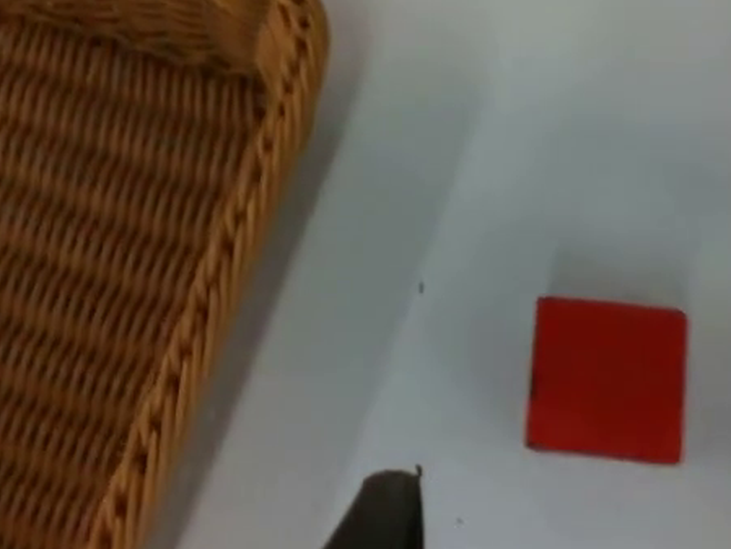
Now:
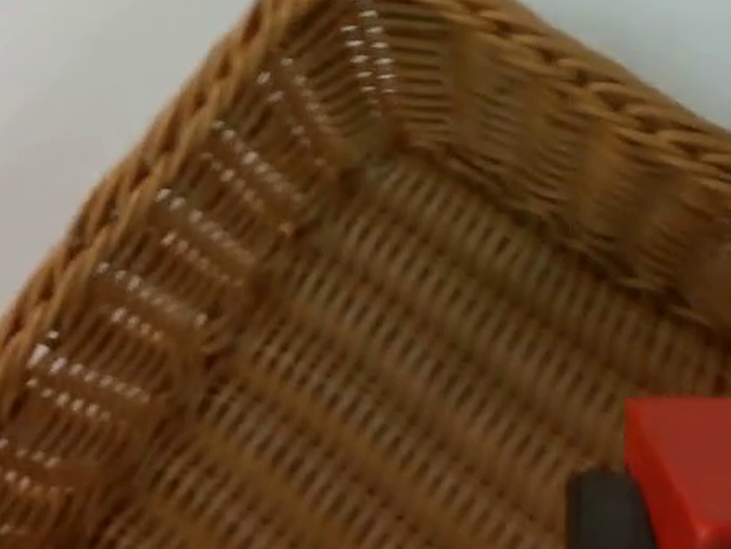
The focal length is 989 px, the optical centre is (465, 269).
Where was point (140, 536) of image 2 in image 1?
out of view
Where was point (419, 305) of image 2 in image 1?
[35, 124]
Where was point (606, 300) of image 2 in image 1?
[167, 79]
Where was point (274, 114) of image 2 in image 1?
out of view
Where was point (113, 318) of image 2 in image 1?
out of view
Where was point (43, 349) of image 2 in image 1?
out of view
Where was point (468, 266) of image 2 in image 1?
[65, 86]
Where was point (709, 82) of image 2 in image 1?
out of view
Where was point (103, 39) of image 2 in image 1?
out of view
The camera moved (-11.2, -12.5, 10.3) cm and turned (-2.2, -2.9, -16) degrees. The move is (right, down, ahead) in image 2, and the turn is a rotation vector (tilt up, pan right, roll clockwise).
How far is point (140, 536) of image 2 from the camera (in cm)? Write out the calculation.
In image 1: out of view, so can't triangulate
Depth by eye ≈ 29.1 cm
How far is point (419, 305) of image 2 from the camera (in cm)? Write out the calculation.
In image 1: (35, 124)
Lens distortion: small
With the camera's turn undone = (35, 124) rotated by (2.2, 2.9, 16) degrees = (150, -17)
Shift in y = -17 − 305 = -322 px
Pixels from centre = -17 − 269 = -286 px
Depth = (focal length × move down − pixels from centre × move ahead) / shift = (989 × (-12.5) − (-286) × 10.3) / (-322) = (-12362.5 − (-2945.8)) / (-322) = -9416.7 / (-322) = 29.2 cm
